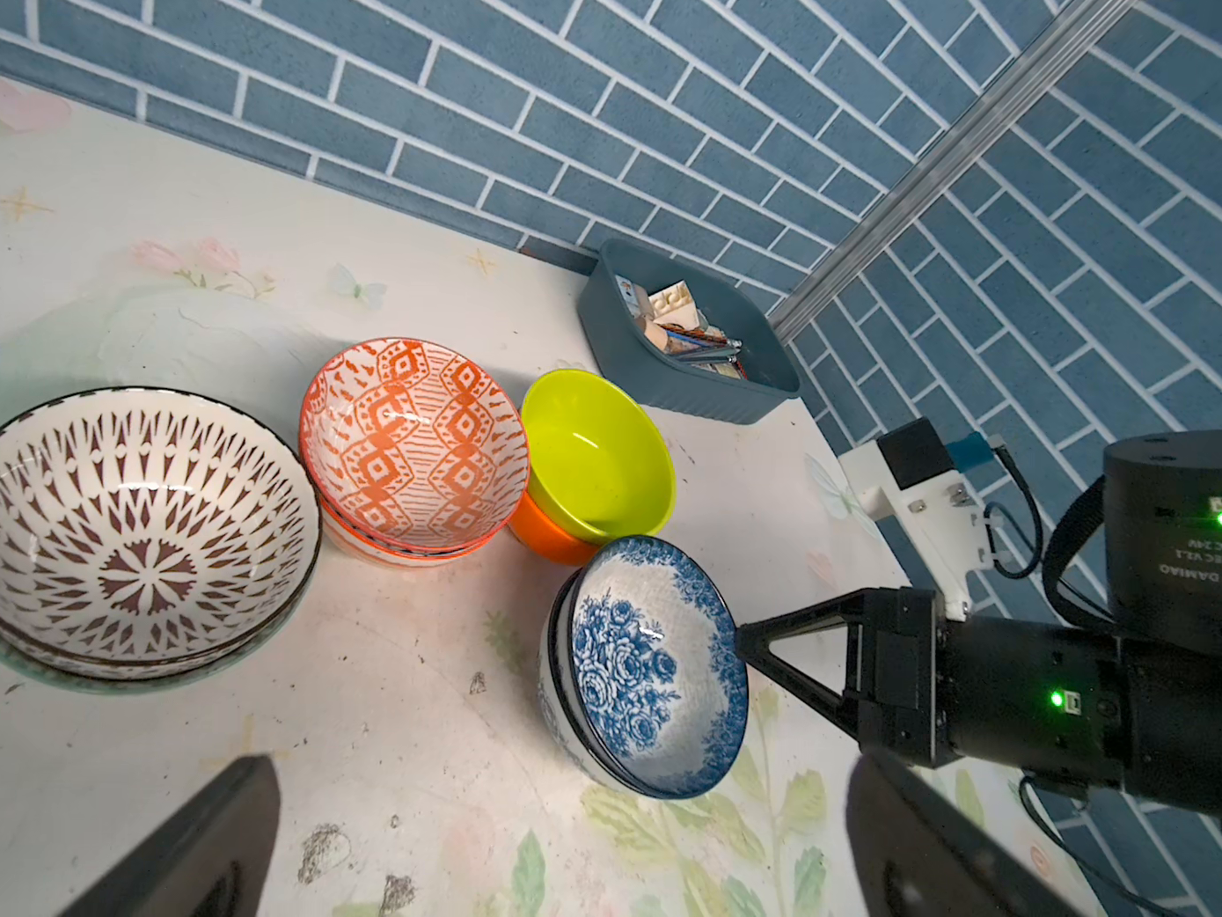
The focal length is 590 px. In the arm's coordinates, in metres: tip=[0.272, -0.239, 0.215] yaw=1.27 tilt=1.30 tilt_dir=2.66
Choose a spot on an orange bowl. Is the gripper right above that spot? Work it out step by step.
Orange bowl: pixel (542, 539)
Going straight down, the gripper lands: below the picture
Error right in the picture ≈ 0.095 m
Error up in the picture ≈ 0.171 m
Picture right, in the arm's axes = (cos(yaw), sin(yaw)) = (cos(1.27), sin(1.27)) = (0.296, 0.955)
Picture up, in the arm's axes = (-sin(yaw), cos(yaw)) = (-0.955, 0.296)
Move = error right × picture right + error up × picture up = 0.095 × (0.296, 0.955) + 0.171 × (-0.955, 0.296) = (-0.135, 0.141) m
Target = tip + move = (0.272, -0.239) + (-0.135, 0.141) = (0.137, -0.098) m
Distance to move = √((-0.135)² + 0.141²) = 0.195 m
Lined up (within 0.02 m)? 0.195 ≥ 0.02, so no
